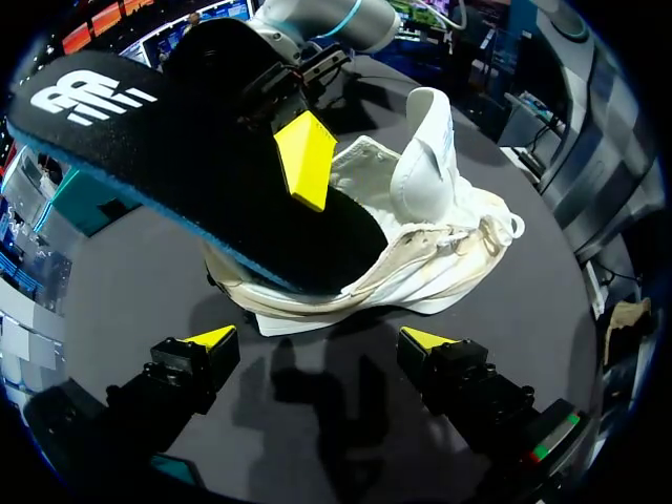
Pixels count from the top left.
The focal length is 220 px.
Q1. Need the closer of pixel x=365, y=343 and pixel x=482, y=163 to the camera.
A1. Pixel x=365, y=343

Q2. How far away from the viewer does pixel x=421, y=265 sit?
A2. 139 millimeters

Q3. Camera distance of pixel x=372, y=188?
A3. 152 millimeters

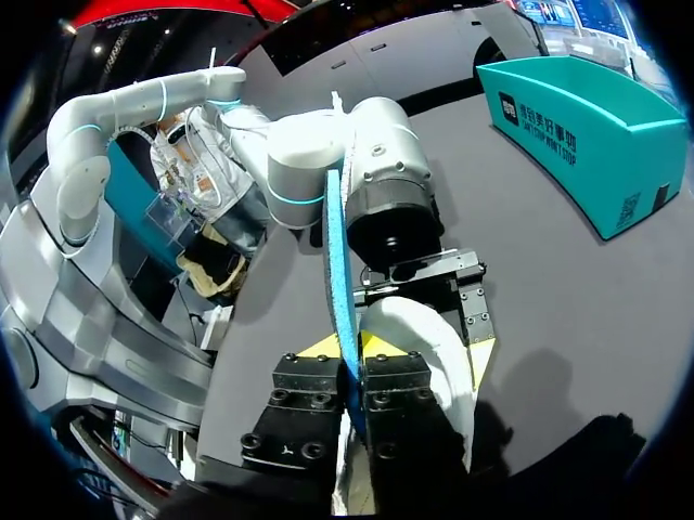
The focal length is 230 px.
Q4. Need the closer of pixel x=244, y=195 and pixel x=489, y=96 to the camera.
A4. Pixel x=489, y=96

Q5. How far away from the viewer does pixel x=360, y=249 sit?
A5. 171 millimeters

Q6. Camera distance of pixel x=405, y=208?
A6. 140 millimeters

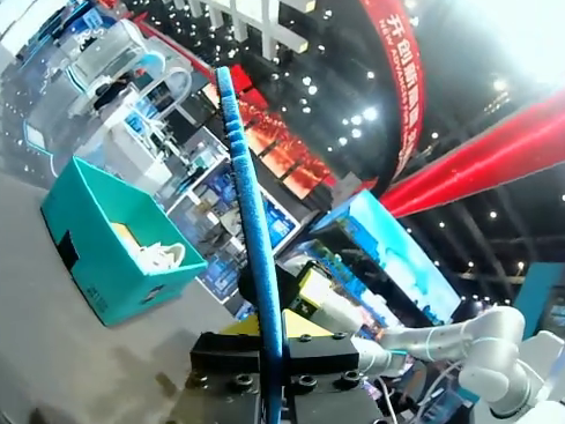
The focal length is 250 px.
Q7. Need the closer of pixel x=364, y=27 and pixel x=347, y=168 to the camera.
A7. Pixel x=364, y=27

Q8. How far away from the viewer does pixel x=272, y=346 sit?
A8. 75 millimeters

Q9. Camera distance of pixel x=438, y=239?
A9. 5629 millimeters

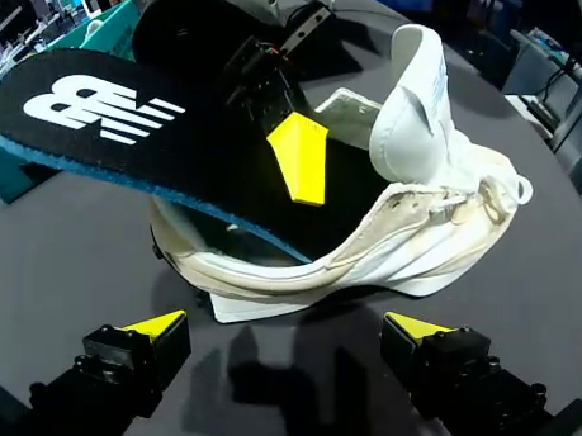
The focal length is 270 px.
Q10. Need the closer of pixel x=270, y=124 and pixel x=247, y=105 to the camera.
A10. Pixel x=270, y=124

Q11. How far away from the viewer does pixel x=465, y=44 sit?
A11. 1813 millimeters

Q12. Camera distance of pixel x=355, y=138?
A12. 150 millimeters

